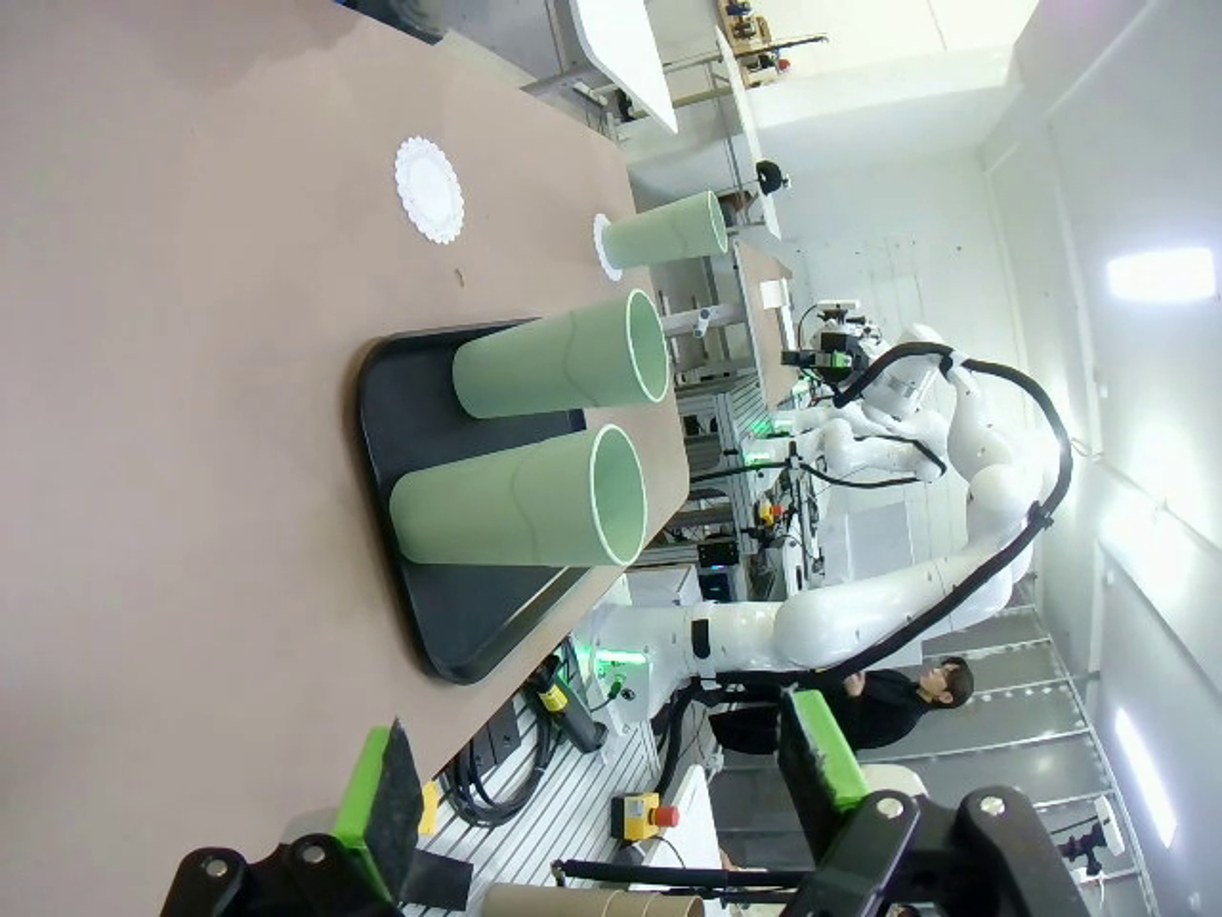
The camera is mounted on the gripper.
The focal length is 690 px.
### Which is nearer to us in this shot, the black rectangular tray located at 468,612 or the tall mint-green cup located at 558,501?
tall mint-green cup

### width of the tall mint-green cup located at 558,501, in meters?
0.072

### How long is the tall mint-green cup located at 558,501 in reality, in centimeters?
16.8

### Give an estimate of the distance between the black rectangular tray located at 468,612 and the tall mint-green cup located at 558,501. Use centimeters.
18.3

